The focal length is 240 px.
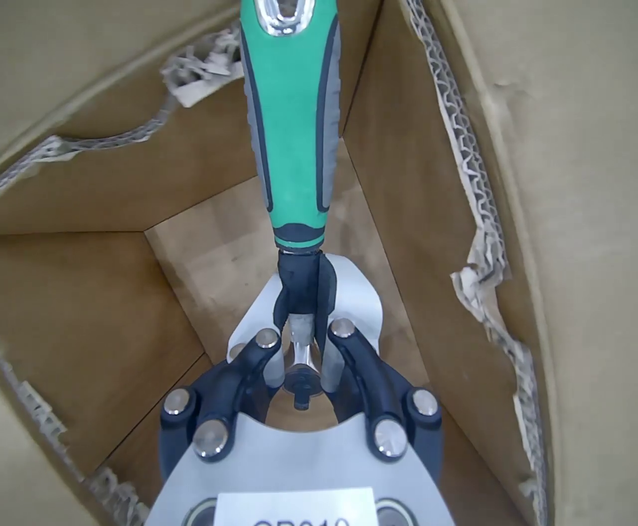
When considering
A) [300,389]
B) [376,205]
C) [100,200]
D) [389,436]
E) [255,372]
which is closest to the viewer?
[389,436]

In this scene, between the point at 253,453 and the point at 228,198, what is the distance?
0.226 m

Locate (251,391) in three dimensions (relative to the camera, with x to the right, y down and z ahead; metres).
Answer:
(-0.018, 0.042, 0.076)

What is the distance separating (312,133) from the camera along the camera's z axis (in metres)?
0.075

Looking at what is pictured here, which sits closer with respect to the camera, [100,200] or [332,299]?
[332,299]

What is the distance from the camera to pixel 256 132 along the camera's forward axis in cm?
7.8

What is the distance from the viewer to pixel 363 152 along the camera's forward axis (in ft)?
0.646

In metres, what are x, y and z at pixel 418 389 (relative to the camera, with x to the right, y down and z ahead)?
(0.032, 0.039, 0.069)

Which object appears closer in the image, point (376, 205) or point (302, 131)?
point (302, 131)

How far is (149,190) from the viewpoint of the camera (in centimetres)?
17.3

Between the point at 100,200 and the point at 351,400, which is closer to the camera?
the point at 351,400

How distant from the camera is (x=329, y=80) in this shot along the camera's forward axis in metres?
0.063

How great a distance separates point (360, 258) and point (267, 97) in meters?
0.193

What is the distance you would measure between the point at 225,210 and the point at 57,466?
209 millimetres

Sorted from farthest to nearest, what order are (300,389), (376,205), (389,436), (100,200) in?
(376,205) > (100,200) > (300,389) > (389,436)

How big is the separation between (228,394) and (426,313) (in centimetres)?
17.6

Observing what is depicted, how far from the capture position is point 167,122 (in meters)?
0.122

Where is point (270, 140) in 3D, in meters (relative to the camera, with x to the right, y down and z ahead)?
(-0.013, -0.038, 0.078)

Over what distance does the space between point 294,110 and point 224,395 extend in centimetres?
8.4

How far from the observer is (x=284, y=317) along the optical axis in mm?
104

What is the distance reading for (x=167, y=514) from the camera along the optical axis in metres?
0.049

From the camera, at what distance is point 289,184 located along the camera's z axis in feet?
0.286

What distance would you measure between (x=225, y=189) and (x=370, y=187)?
0.140m
